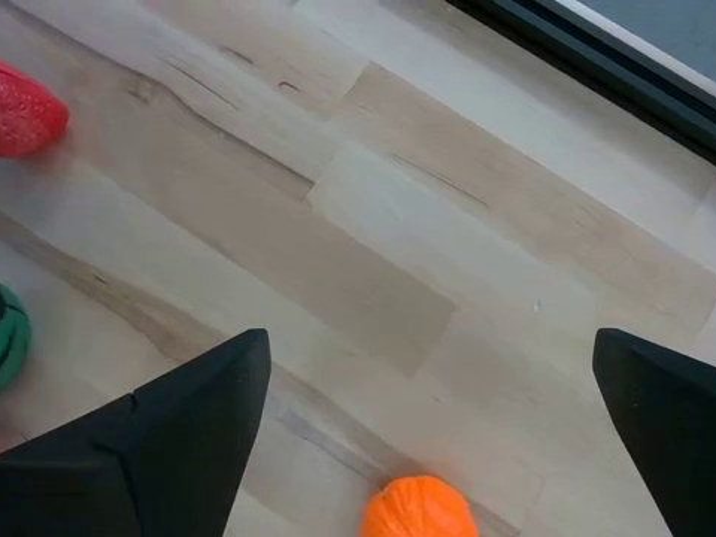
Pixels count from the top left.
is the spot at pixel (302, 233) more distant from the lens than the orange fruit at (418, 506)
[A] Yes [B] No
A
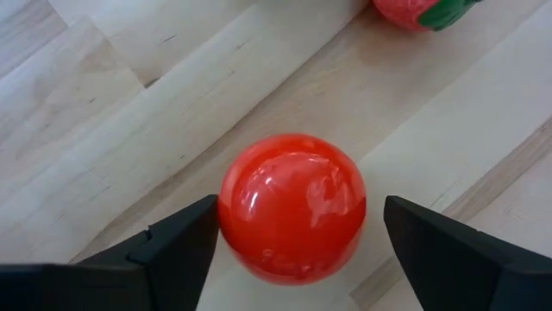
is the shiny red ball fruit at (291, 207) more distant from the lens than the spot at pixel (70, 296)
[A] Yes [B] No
A
